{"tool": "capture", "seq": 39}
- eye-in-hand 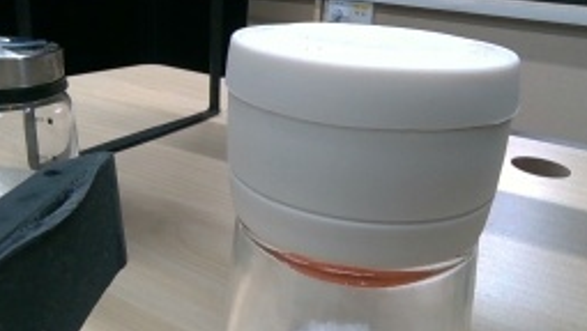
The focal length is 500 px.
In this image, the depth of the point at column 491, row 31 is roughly 1.58 m.
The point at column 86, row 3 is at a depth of 1.49 m.
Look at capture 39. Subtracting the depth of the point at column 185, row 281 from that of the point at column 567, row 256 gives 0.04 m.
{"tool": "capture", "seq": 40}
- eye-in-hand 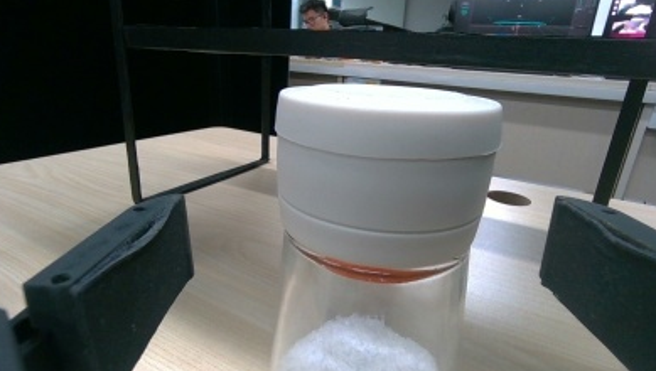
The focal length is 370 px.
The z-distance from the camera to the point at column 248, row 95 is 1.58 m.
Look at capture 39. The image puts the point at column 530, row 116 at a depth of 1.60 m.
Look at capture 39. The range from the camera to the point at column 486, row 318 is 0.24 m.
